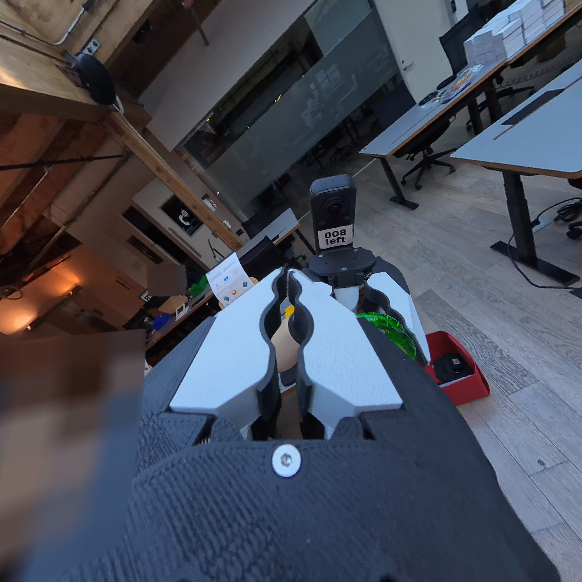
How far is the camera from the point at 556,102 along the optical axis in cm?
123.0

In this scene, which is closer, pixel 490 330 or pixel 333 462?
pixel 333 462

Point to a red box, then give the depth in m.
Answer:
(466, 390), 1.261 m

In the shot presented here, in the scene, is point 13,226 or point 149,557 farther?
point 13,226

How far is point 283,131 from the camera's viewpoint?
14.133 feet

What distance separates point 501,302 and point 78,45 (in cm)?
455.6

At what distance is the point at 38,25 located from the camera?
245.8 cm

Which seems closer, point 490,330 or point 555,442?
point 555,442

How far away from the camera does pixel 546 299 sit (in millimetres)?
1428

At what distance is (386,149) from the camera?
2.514 m

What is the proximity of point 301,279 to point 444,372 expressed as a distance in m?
1.690

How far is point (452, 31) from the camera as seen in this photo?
286.0 cm

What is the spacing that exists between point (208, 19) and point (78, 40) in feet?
6.096

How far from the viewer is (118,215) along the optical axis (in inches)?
196.28

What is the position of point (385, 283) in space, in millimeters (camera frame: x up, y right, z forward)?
(7, 87, 226)

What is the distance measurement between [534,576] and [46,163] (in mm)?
4459

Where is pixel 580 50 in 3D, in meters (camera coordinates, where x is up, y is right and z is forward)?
(2.775, 3.338, 2.817)

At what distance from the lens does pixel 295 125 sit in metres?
4.290
